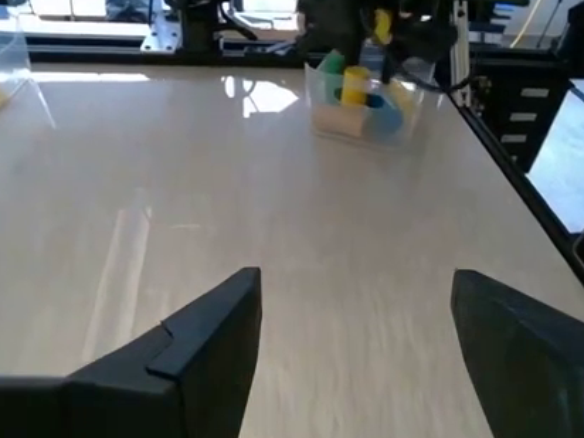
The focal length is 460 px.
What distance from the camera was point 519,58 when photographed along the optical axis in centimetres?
71.9

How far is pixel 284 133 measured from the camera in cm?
55.1

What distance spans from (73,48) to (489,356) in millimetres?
742

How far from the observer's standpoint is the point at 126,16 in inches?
112.35

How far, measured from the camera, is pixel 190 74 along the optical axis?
658 mm

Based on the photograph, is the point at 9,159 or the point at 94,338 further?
the point at 9,159

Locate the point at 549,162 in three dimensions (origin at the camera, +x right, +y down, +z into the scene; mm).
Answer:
(1177, -259, 2058)

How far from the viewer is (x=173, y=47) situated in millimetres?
686

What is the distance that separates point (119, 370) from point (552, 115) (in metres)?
0.857

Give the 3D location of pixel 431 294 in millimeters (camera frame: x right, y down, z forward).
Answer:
(115, 62, 374)

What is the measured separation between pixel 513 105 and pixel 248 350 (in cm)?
78.2

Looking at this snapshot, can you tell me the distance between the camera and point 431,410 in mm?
298

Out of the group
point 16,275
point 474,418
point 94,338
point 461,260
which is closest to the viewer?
point 474,418

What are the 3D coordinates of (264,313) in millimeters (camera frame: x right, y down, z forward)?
(-21, 72, 351)

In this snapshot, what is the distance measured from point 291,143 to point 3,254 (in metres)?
0.306

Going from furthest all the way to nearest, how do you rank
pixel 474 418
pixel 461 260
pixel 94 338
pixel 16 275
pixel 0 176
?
pixel 0 176 → pixel 461 260 → pixel 16 275 → pixel 94 338 → pixel 474 418

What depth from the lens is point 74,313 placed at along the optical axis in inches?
13.40

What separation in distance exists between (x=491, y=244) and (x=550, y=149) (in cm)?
205.1

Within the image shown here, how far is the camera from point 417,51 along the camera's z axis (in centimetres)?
45.8

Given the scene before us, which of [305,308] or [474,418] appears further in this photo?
[305,308]

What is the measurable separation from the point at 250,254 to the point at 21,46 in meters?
0.448

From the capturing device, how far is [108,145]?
1.677 feet

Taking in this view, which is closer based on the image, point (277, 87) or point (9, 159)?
point (9, 159)
